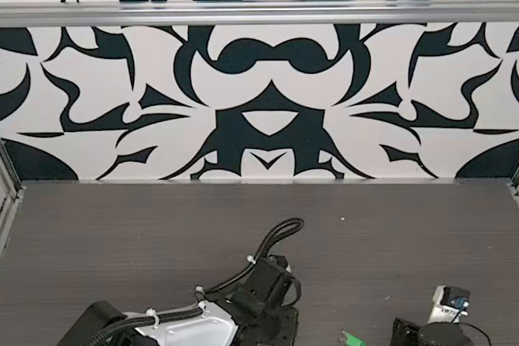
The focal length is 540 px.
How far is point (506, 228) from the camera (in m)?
1.230
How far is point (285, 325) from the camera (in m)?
0.872
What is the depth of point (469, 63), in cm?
106.9
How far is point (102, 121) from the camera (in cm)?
115.4
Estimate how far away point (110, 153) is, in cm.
122.3
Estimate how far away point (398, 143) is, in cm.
122.0
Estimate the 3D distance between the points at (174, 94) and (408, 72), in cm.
47.7
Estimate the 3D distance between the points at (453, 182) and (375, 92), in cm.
33.2
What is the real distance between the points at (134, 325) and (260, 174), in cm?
77.1
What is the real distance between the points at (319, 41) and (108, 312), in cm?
72.1
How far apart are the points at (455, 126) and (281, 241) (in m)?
0.589
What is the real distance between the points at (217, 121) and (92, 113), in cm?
26.8
